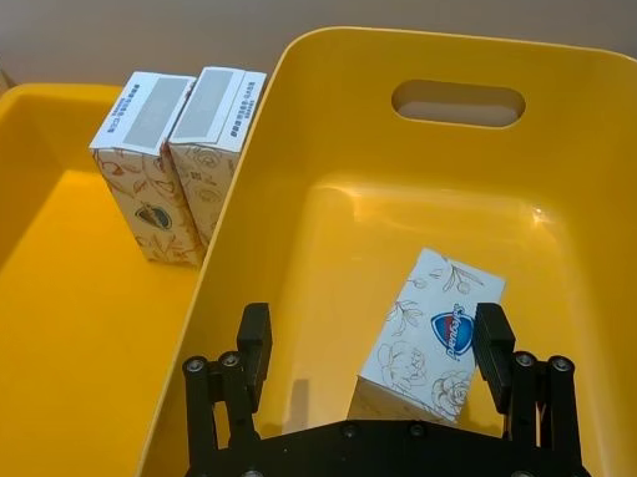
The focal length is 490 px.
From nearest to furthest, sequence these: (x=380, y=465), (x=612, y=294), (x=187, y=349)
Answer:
(x=380, y=465) → (x=187, y=349) → (x=612, y=294)

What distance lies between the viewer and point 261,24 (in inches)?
10.97

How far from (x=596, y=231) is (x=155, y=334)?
26.9 cm

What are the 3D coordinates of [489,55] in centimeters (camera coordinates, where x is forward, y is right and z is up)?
(26.5, 9.5, 10.2)

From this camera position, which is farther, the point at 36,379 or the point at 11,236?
the point at 11,236

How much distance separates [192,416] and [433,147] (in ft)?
0.78

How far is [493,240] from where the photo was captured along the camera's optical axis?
0.32 m

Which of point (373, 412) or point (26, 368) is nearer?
point (373, 412)

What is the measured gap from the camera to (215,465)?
0.383 ft

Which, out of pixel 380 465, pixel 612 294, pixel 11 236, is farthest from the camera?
pixel 11 236

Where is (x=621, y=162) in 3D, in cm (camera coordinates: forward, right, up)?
(26.8, 17.3, 4.3)

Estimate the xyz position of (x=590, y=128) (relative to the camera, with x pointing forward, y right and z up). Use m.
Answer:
(0.281, 0.162, 0.066)

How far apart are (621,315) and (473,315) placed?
13.4cm

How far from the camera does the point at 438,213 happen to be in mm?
335

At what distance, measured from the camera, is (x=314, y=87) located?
0.29 m

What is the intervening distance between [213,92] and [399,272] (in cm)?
15.4

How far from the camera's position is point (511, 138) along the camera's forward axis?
303 mm

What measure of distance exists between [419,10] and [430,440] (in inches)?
8.72

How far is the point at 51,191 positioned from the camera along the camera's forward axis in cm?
34.7

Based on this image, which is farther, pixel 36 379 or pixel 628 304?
pixel 36 379

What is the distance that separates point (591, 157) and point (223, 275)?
0.770ft

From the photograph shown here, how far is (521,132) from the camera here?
0.30m

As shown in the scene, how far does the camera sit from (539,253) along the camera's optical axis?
0.32m
